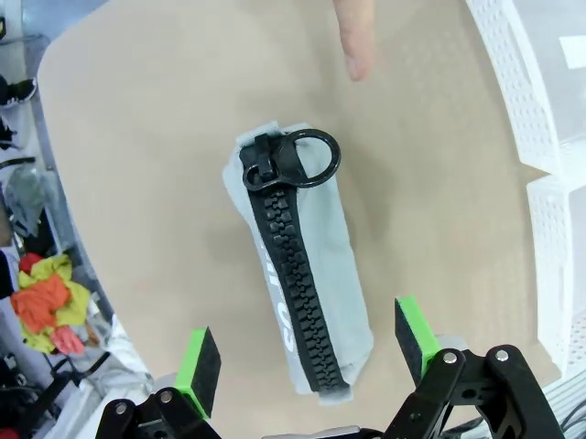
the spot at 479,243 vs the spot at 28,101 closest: spot at 479,243
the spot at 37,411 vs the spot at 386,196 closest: spot at 386,196
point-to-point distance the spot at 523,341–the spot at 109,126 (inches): 19.5
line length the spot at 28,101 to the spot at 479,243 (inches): 67.5
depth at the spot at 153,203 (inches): 11.2
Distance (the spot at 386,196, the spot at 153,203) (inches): 8.2
